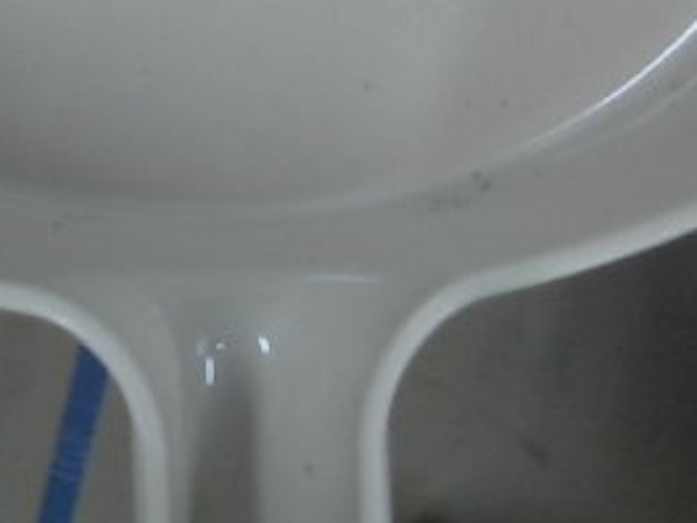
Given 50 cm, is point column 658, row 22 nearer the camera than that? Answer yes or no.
Yes.
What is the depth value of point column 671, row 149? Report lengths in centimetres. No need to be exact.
Approximately 19 cm.
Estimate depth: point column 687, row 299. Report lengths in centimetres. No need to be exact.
Approximately 37 cm.
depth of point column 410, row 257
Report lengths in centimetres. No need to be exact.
Approximately 16 cm.
